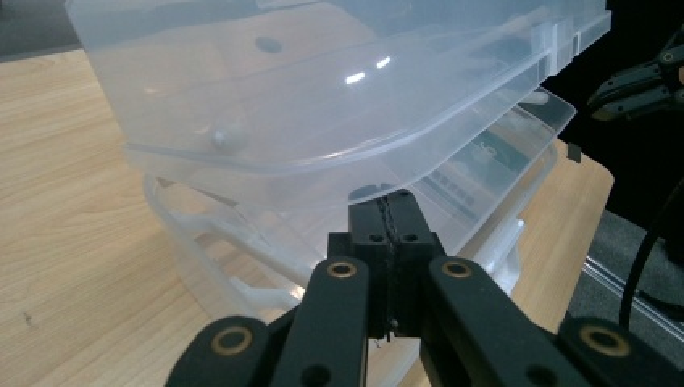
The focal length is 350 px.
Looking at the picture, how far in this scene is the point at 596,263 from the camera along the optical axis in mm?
1202

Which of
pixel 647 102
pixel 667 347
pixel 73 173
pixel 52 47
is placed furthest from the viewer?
pixel 52 47

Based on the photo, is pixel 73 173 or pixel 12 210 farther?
pixel 73 173

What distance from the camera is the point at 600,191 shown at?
482 millimetres

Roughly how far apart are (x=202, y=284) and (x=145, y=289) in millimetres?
47

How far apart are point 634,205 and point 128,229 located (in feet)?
4.658

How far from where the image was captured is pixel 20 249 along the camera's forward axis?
0.260 meters

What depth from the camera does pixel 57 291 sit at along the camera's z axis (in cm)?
24.8

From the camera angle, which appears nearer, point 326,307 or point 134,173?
point 326,307

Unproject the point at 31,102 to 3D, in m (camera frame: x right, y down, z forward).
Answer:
(-0.317, -0.094, 0.355)

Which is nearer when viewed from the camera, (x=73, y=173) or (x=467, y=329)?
(x=467, y=329)

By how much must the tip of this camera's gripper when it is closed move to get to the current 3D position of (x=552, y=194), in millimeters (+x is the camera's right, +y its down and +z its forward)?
(263, -7, 337)

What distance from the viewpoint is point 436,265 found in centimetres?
7.5

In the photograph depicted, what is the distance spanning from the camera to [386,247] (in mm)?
83

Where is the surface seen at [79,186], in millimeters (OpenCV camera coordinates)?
(-231, -7, 306)

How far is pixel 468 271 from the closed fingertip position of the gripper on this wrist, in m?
0.044

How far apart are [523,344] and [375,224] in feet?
0.147

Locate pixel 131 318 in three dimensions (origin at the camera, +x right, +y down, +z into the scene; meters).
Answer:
(-0.150, 0.089, 0.248)

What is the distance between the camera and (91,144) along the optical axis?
338 millimetres

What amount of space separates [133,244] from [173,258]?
3.5cm

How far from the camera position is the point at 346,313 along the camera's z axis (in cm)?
6.1

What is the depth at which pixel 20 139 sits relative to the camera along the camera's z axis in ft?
1.058

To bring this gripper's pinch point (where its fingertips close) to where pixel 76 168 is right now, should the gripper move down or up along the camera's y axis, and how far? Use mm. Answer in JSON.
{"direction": "up", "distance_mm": 31}

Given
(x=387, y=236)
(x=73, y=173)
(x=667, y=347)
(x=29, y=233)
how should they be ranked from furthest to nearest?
1. (x=667, y=347)
2. (x=73, y=173)
3. (x=29, y=233)
4. (x=387, y=236)

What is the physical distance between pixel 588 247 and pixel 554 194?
81 mm

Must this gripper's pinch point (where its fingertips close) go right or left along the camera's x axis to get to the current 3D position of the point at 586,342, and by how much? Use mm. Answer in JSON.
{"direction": "right", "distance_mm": 29}

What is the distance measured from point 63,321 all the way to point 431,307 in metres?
0.272
